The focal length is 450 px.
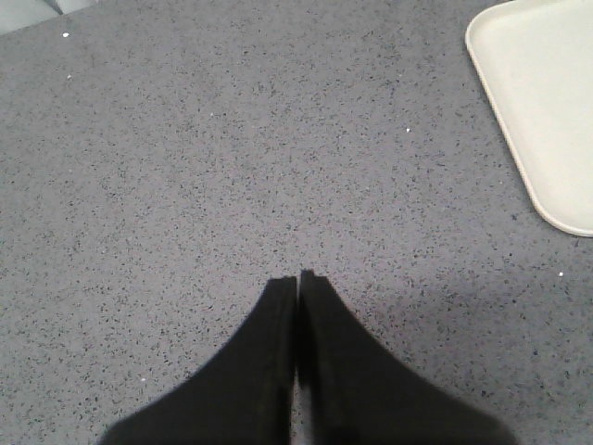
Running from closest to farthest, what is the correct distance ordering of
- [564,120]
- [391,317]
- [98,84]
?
[391,317]
[564,120]
[98,84]

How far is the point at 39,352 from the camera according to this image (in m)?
0.374

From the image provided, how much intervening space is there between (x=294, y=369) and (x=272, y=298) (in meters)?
0.017

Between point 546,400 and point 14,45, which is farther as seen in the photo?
point 14,45

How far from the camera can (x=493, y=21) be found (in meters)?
0.403

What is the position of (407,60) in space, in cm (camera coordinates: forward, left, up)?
(41.3, -9.9, 12.8)

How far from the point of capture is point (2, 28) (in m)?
0.596

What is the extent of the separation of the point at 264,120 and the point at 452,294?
224 mm

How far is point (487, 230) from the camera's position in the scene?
32.4cm

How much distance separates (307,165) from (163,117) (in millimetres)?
168

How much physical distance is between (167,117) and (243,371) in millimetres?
418

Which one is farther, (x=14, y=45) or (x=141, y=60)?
(x=14, y=45)

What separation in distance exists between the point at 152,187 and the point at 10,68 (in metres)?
0.302

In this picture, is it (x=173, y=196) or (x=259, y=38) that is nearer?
(x=173, y=196)

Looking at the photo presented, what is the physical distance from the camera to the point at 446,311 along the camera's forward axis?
307 millimetres

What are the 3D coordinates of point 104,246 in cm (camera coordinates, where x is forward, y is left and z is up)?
(40.6, 17.1, -3.9)

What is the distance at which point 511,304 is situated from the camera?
0.299 meters

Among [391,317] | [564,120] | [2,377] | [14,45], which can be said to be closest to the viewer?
[391,317]

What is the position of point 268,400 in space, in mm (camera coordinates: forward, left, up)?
(66, 4, -29)

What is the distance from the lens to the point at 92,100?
19.61 inches

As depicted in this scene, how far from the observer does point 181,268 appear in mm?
375

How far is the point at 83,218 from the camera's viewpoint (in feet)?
1.396

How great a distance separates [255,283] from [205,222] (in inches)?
2.93
